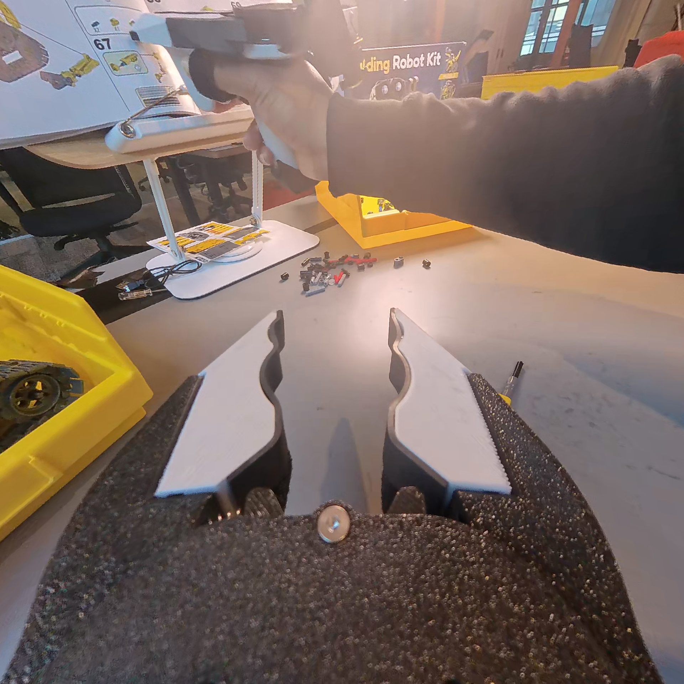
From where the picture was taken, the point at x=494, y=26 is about 2.564m away.
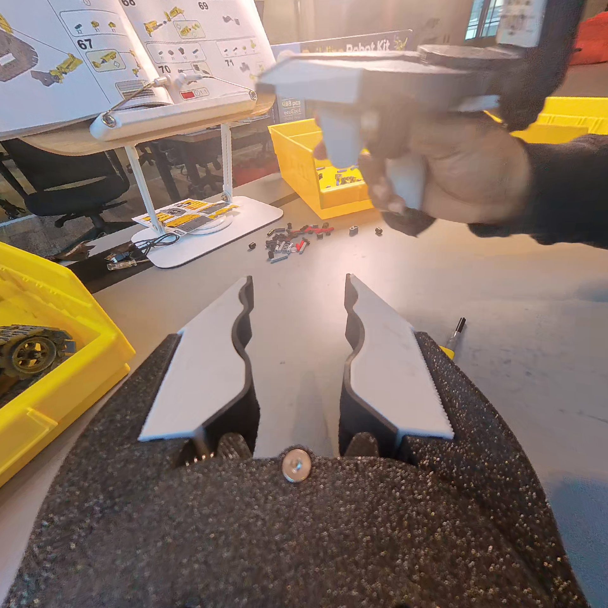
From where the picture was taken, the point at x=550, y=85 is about 0.161m away.
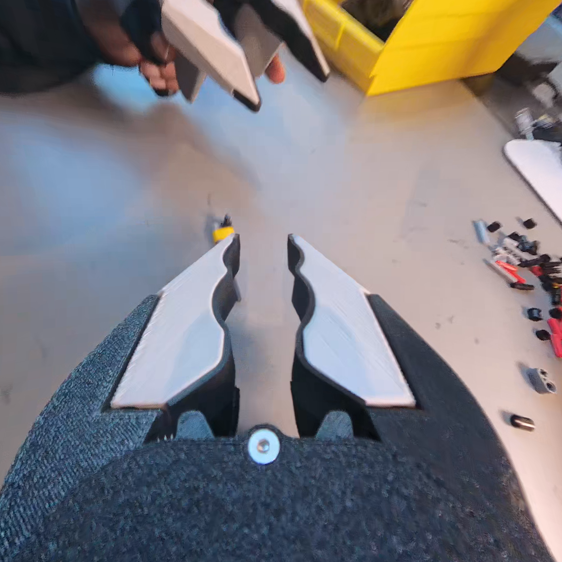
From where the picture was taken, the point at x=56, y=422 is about 0.058m away.
